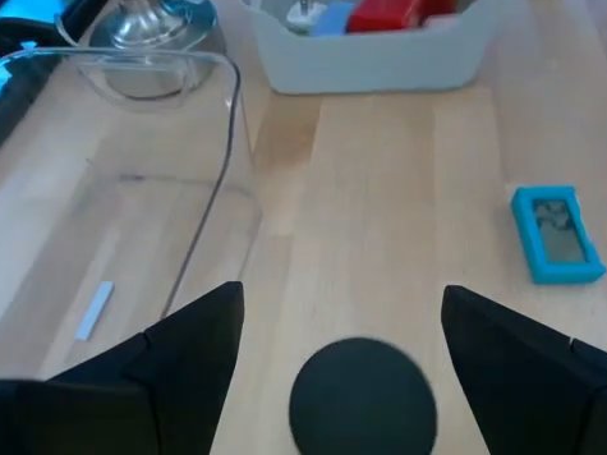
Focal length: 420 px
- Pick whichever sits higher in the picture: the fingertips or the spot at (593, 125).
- the spot at (593, 125)
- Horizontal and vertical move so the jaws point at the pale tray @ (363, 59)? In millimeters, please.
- right 37 millimeters and up 70 millimeters
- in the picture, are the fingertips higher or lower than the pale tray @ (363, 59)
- lower
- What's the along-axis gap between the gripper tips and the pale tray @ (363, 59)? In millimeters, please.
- 256 millimeters
